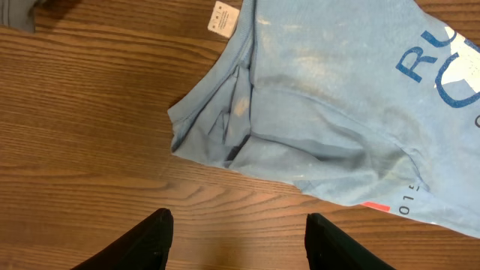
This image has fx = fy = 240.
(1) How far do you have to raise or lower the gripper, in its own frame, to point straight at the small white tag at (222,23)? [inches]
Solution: It's 2.6 in up in the gripper's frame.
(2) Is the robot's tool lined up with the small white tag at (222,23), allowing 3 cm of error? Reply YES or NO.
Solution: NO.
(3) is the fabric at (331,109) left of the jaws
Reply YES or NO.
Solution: NO.
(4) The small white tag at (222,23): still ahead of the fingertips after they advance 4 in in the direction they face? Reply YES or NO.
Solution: YES.
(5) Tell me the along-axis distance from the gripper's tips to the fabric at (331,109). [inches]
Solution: Still 6.8 in.
